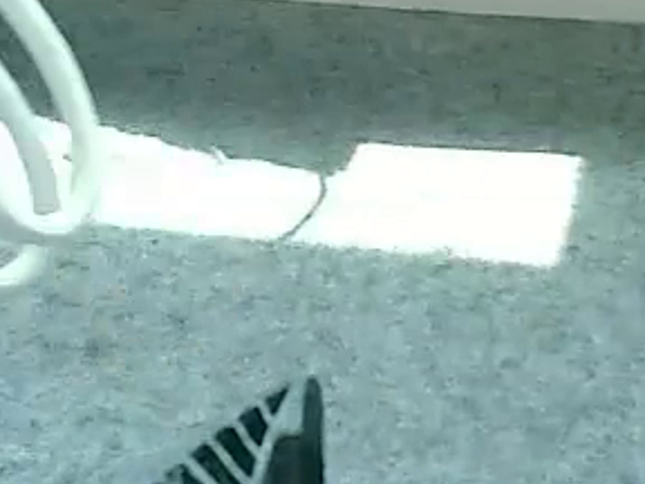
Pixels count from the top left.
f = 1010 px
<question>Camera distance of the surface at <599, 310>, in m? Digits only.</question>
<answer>0.343</answer>
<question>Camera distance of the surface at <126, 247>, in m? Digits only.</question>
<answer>0.370</answer>
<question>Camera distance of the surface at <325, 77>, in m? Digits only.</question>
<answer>0.445</answer>
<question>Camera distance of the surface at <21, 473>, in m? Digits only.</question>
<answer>0.301</answer>
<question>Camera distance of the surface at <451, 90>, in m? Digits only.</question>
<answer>0.438</answer>
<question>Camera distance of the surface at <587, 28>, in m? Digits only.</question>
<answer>0.474</answer>
